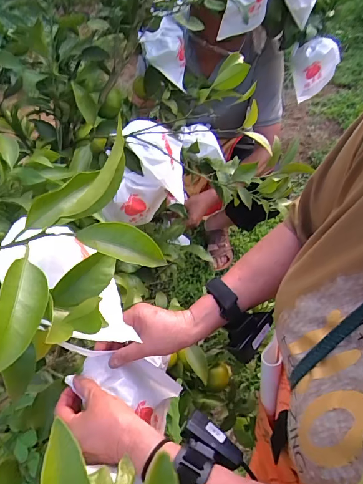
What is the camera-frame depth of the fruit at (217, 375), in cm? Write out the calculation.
Opposite edges: (219, 363), (219, 391)
Actual span parallel to the image plane ≈ 5.7 cm
Apparent span = 391 - 363 = 28 px
Focal length ≈ 350 px
Depth = focal length × actual span / apparent span = 350 × 5.7 / 28 = 71.2 cm
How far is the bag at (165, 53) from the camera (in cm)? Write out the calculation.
Opposite edges: (171, 15), (173, 84)
Actual span parallel to the image plane ≈ 14.3 cm
Apparent span = √((173 - 171)² + (84 - 15)²) = 69 px
Depth = focal length × actual span / apparent span = 350 × 14.3 / 69 = 72.5 cm
